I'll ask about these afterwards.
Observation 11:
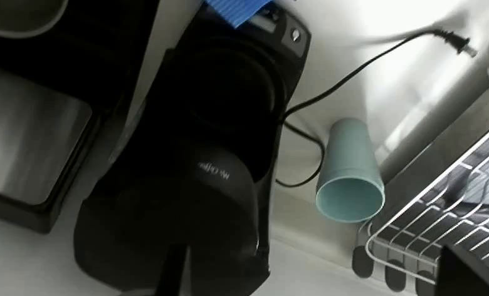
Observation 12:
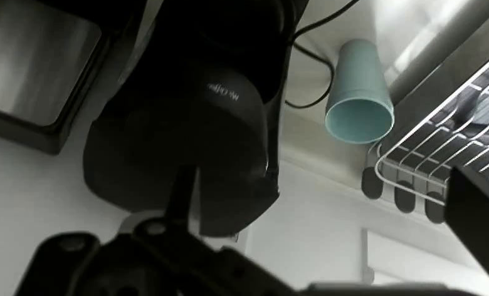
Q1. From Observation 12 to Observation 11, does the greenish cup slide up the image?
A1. no

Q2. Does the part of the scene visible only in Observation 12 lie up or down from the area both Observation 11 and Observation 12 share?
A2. down

